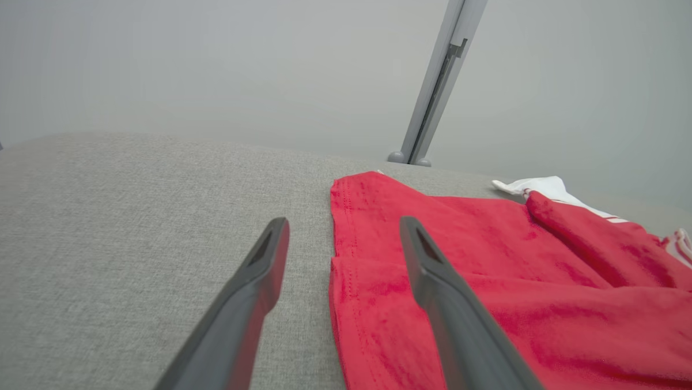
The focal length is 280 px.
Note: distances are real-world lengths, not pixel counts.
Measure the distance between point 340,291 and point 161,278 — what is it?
110 millimetres

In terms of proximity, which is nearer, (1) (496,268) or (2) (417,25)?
(1) (496,268)

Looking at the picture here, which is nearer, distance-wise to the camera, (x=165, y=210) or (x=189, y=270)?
(x=189, y=270)

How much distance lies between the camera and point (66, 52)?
1.805 feet

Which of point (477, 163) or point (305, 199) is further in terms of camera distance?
point (477, 163)

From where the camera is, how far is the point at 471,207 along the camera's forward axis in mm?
280

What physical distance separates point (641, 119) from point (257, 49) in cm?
91.7

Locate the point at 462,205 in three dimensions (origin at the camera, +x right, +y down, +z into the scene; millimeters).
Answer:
(119, 11, 283)

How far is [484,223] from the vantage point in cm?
26.1

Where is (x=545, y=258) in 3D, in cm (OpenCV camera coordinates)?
(17.2, 5.5, 23.4)

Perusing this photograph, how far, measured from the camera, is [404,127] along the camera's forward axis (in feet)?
2.221

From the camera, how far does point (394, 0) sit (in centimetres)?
53.0

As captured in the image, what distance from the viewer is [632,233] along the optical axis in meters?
0.246

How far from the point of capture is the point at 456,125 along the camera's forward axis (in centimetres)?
66.1

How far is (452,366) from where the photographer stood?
63 mm

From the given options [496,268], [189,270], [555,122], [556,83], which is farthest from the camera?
[555,122]

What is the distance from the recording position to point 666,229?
1.175 feet

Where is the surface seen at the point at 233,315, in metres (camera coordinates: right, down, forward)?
(-0.027, 0.029, 0.067)

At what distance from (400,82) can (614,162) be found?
63.8 cm

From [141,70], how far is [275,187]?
1.738ft

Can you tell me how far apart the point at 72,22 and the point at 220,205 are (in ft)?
1.993

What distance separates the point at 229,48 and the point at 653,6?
0.856 meters

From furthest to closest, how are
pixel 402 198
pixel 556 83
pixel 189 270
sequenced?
pixel 556 83 → pixel 402 198 → pixel 189 270
